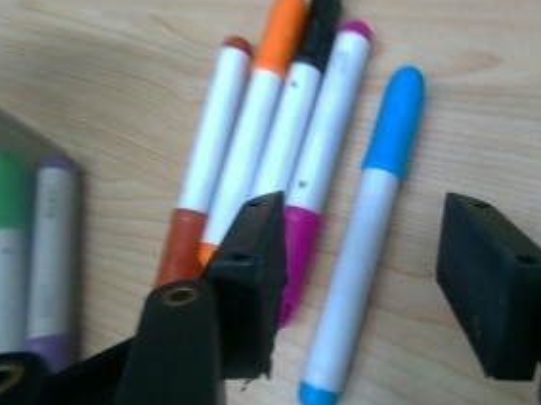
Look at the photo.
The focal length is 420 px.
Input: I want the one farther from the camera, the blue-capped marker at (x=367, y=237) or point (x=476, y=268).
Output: The blue-capped marker at (x=367, y=237) sits farther back.
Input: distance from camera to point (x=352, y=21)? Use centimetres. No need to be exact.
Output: I'd say 18 cm.
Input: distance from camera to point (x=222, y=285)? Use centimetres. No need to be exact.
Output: Somewhere near 8 cm.
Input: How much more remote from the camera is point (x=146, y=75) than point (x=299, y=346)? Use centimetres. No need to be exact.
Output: Roughly 8 cm.
